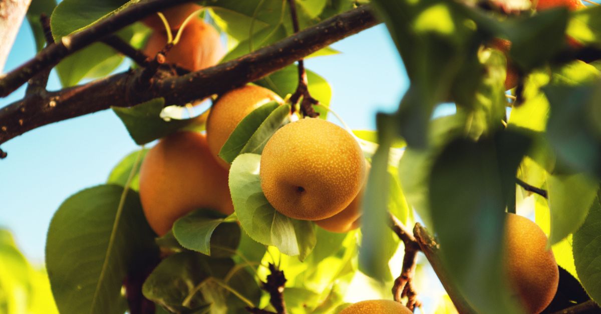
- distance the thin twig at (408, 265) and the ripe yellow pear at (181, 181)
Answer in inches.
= 8.5
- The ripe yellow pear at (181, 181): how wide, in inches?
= 3.5
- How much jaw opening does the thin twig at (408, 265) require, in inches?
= 0.4
